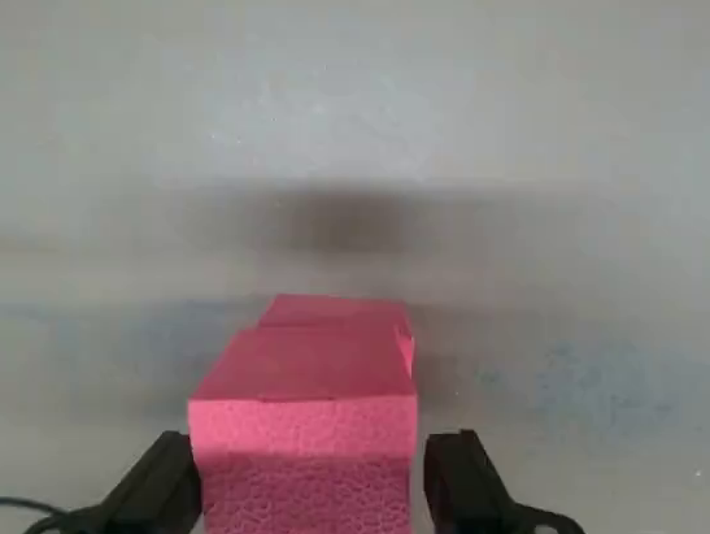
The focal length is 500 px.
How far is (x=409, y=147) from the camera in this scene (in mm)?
233

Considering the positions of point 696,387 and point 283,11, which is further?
point 696,387

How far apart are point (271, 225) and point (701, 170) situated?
20.4cm

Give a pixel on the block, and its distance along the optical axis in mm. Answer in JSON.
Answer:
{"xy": [303, 499], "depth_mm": 119}

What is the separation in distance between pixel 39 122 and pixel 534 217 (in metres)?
0.234

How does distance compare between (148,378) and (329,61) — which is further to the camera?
(148,378)

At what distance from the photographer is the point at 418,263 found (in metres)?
0.242

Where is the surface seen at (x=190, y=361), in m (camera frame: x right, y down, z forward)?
(-0.083, 0.048, 0.249)

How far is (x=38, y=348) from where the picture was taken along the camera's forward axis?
247 mm

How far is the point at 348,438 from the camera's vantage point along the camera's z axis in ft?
0.384

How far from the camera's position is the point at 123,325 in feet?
0.806

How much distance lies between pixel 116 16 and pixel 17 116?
65 mm

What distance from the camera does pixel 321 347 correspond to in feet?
0.504

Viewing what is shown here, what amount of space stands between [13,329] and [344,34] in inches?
8.40

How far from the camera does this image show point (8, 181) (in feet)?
0.767

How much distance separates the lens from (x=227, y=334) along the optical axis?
247mm

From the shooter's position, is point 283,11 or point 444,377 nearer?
point 283,11

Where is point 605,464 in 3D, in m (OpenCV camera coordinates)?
(0.133, 0.105, 0.262)
